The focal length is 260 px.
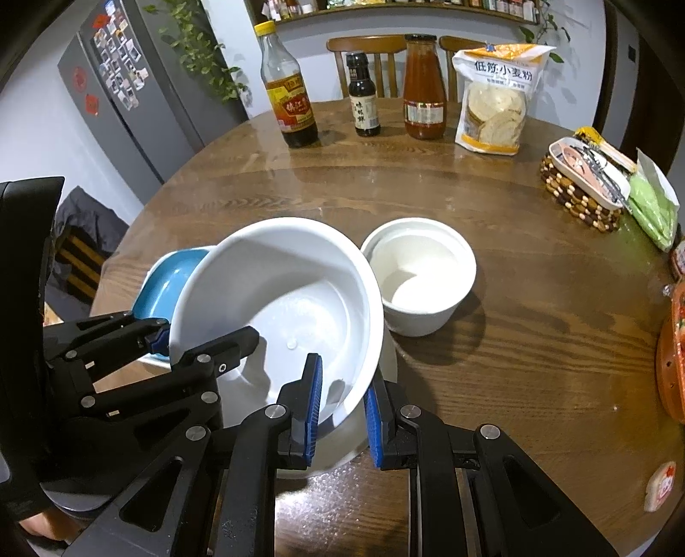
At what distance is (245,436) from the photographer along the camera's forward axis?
2.52 inches

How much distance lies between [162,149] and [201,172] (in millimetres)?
978

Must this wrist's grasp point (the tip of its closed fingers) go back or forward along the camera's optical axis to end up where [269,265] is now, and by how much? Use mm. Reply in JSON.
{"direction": "forward", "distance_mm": 23}

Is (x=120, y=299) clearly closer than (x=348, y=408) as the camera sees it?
No

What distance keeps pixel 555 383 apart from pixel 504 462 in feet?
0.59

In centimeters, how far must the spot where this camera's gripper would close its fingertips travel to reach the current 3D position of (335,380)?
1.4

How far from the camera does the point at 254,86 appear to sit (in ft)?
3.40

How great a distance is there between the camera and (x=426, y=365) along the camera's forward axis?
19.9 centimetres

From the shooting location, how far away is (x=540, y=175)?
0.29 metres

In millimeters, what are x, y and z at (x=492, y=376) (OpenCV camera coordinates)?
(124, 68, 182)

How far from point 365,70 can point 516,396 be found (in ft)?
1.50

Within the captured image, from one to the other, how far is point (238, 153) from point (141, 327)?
475mm

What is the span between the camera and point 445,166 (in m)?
0.32

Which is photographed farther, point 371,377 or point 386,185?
point 386,185

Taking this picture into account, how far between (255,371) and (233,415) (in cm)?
3.3

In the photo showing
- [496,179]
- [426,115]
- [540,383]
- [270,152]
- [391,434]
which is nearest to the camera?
[391,434]

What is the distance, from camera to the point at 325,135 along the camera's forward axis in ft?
1.40

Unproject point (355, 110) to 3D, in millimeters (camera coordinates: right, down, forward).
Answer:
(26, -298, 358)

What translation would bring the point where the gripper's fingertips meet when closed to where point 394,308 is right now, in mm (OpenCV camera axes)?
(33, -26, 33)

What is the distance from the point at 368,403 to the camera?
0.294 ft

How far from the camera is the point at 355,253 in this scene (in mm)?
113

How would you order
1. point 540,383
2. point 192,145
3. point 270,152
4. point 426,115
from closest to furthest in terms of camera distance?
point 540,383
point 426,115
point 270,152
point 192,145

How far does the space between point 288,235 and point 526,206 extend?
308 mm

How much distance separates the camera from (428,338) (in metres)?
0.21

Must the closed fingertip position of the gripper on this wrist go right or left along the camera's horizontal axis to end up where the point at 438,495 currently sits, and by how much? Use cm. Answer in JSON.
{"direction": "right", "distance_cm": 2.2}

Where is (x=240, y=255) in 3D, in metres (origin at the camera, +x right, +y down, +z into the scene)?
(-0.057, -0.021, 0.143)

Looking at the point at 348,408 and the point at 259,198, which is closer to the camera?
the point at 348,408
